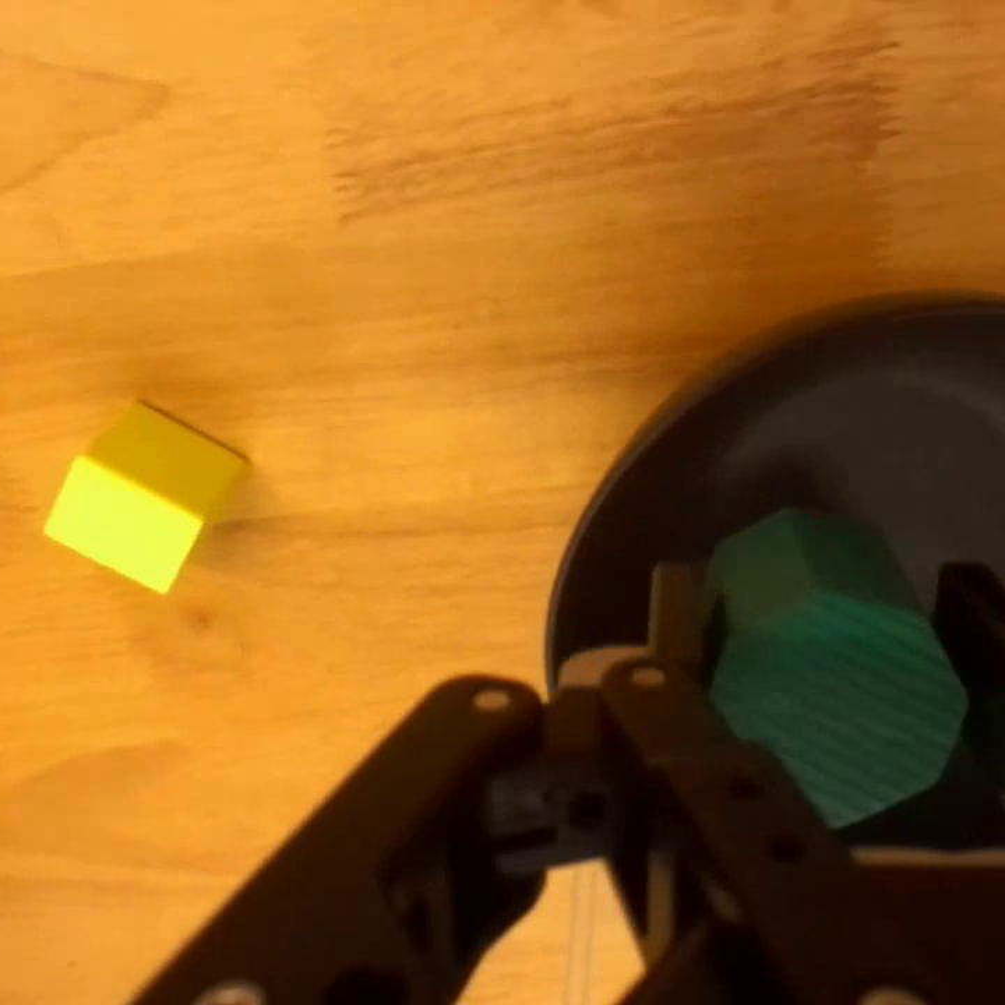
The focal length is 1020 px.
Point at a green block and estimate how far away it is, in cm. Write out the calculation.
Location: (834, 697)
Edge pixels: (747, 527), (897, 803)
Apparent size = √((897 − 747)² + (803 − 527)²) = 314 px
Real size ≈ 4.9 cm
Distance from the camera = focal length × real size ÷ apparent size = 1020 × 4.9 ÷ 314 = 15.9 cm
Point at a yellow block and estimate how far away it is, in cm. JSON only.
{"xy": [145, 496], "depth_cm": 26.2}
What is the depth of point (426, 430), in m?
0.281
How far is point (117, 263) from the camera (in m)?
0.261
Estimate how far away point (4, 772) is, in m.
0.347
